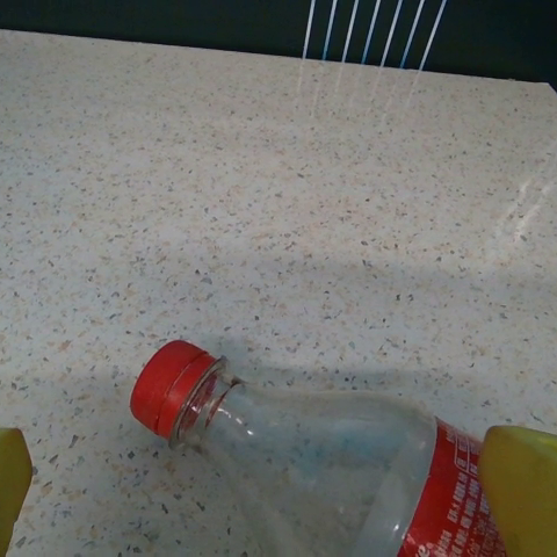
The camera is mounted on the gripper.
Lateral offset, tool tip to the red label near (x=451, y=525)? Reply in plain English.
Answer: Close to 4.4 cm right.
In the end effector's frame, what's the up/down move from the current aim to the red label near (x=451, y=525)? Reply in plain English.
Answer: Jog 1.9 cm down.
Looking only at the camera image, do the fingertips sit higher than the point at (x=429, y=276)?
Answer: No.
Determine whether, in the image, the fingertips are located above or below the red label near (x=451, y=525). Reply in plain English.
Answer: The fingertips appear above the red label near (x=451, y=525) in the image.
